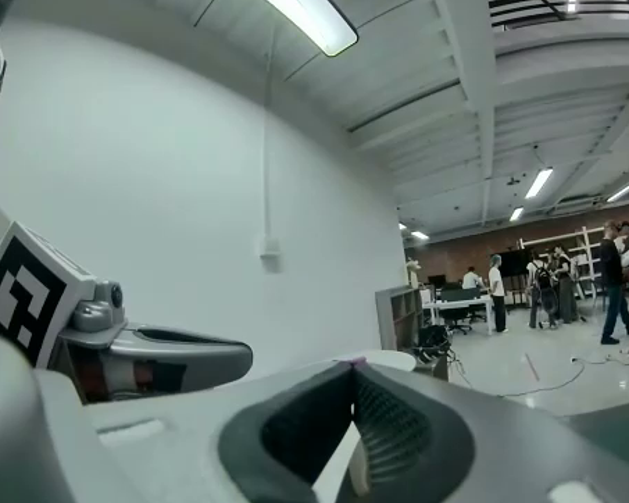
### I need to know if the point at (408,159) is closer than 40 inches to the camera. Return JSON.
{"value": false}

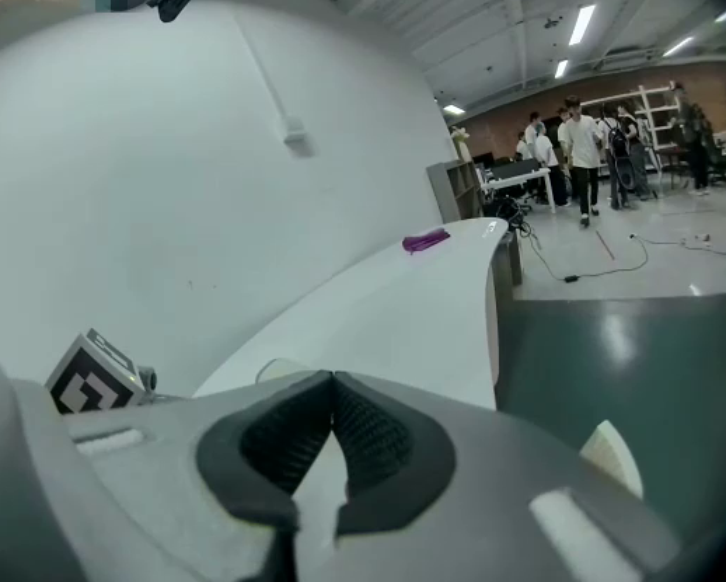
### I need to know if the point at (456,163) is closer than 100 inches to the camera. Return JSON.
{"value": true}

